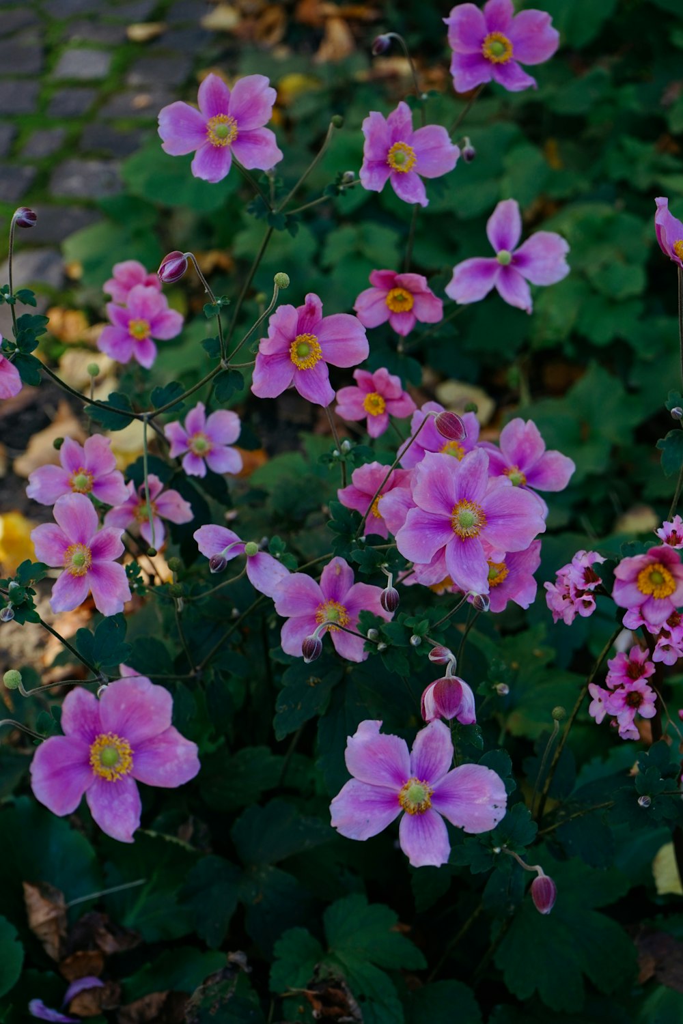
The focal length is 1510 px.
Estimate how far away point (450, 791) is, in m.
0.66
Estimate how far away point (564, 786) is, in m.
0.80
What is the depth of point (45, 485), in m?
0.79
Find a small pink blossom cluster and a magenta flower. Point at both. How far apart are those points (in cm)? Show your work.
Small pink blossom cluster: pixel (625, 692), depth ≈ 70.5 cm
Magenta flower: pixel (414, 792), depth ≈ 65.0 cm
Offset in the image plane ≈ 10.8 cm
Depth offset = 70.5 − 65.0 = 5.5 cm
Distance = √(offset in the image plane² + depth offset²) = √(10.8² + 5.5²) = 12.1 cm
